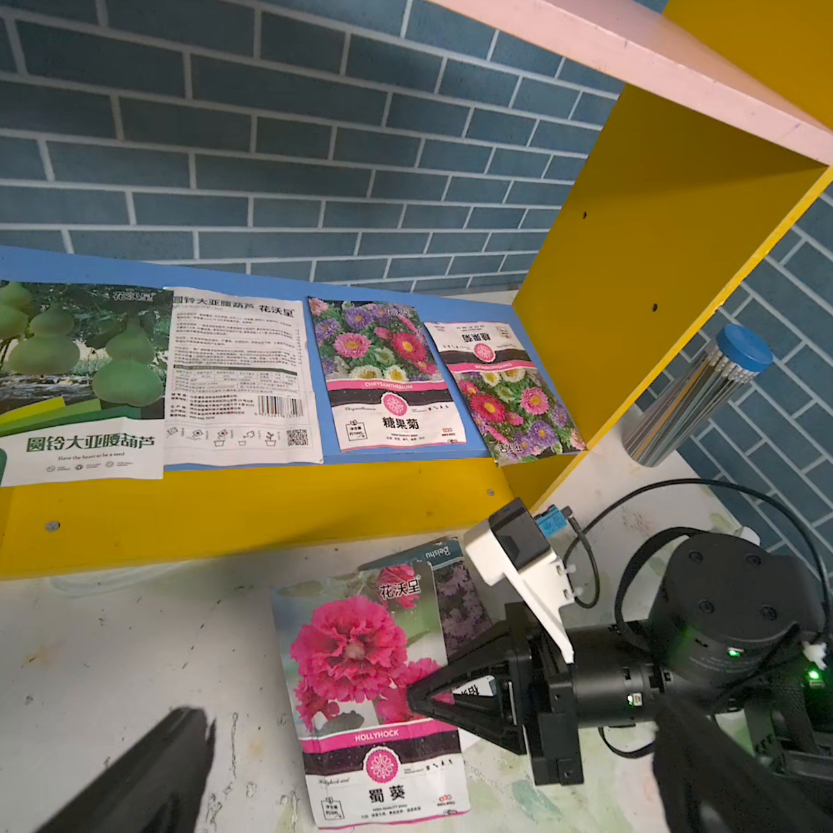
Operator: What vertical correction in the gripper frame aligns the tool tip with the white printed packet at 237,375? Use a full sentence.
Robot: The TCP, moving up or down in gripper coordinates to center on the white printed packet at 237,375, needs to go 2.9 centimeters down.
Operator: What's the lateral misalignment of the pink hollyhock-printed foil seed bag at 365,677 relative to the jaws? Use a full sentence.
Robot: The lateral shift required before the jaws line up with the pink hollyhock-printed foil seed bag at 365,677 is 4.4 centimeters to the left.
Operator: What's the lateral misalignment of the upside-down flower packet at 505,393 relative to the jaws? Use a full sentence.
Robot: The lateral shift required before the jaws line up with the upside-down flower packet at 505,393 is 7.6 centimeters to the right.
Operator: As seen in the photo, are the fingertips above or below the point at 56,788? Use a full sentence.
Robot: The fingertips appear above the point at 56,788 in the photo.
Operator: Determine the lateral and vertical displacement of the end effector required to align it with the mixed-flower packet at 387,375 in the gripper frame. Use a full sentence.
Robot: The alignment correction needed for the mixed-flower packet at 387,375 in the gripper frame is 3.8 centimeters to the left and 4.9 centimeters down.
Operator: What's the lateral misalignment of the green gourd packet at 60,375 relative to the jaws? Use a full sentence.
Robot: The lateral shift required before the jaws line up with the green gourd packet at 60,375 is 24.5 centimeters to the left.
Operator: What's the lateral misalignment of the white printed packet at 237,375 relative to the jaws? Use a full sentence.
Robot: The lateral shift required before the jaws line up with the white printed packet at 237,375 is 14.8 centimeters to the left.
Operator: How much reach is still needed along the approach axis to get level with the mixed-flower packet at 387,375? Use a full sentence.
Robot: Along the gripper's pointing direction, the mixed-flower packet at 387,375 lies ahead of the fingertips by 33.9 centimeters.
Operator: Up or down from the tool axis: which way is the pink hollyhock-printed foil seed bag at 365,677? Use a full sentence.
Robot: In the gripper's own frame, the vertical direction toward the pink hollyhock-printed foil seed bag at 365,677 is down.
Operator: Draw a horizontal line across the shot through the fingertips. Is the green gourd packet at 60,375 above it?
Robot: Yes.
